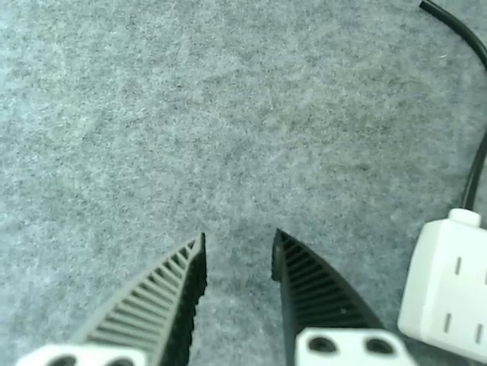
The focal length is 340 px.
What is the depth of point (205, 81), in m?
0.179
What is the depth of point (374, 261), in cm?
15.1
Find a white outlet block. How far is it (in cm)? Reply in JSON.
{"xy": [448, 293], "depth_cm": 12.8}
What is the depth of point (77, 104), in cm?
17.9
